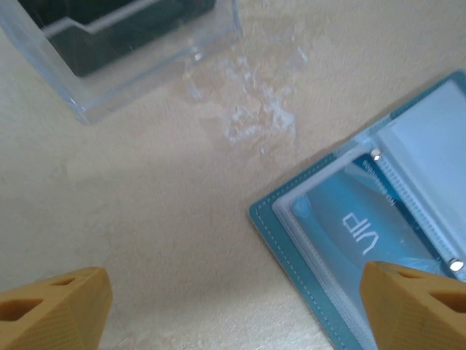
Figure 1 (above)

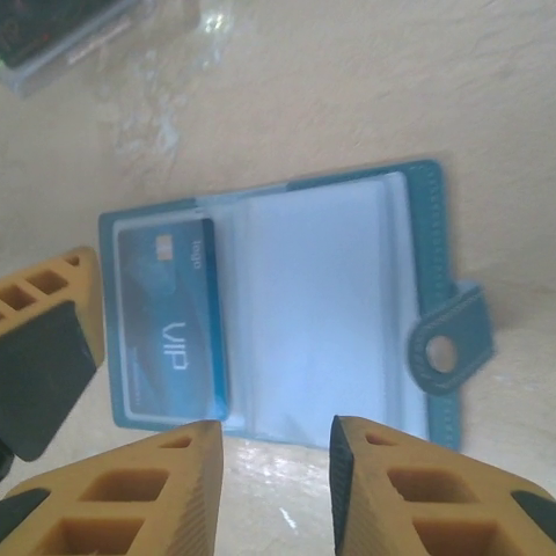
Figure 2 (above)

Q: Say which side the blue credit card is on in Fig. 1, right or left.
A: right
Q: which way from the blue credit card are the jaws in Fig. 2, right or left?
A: right
